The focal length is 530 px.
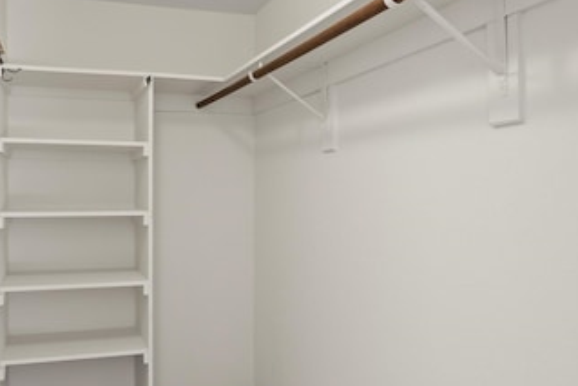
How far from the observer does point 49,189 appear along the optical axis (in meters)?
2.91

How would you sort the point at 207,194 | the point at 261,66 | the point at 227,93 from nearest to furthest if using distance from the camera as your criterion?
1. the point at 261,66
2. the point at 227,93
3. the point at 207,194

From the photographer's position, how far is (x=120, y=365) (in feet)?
10.2

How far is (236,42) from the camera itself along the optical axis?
11.3ft

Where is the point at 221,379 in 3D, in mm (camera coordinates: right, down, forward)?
(-451, 1224, 3373)

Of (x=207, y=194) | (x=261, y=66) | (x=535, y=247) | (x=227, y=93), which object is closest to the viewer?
(x=535, y=247)

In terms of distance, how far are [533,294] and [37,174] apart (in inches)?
100.0

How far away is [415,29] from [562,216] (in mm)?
868

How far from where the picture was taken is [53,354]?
8.29 ft

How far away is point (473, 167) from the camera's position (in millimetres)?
1748

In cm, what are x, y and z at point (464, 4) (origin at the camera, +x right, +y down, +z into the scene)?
(54, -59, 178)

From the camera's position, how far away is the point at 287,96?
3022mm

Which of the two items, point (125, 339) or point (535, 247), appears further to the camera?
point (125, 339)

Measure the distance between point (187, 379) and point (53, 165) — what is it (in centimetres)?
158

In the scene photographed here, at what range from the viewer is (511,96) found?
1.59 meters

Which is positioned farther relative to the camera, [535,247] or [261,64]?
[261,64]

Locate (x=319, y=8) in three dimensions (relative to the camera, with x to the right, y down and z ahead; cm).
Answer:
(13, -89, 261)

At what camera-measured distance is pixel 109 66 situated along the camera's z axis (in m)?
3.06

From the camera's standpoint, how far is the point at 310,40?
188 cm

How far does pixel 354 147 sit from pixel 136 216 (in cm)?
129

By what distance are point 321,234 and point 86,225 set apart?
1411mm

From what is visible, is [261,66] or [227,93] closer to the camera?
[261,66]

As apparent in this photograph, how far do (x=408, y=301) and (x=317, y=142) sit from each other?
98 centimetres
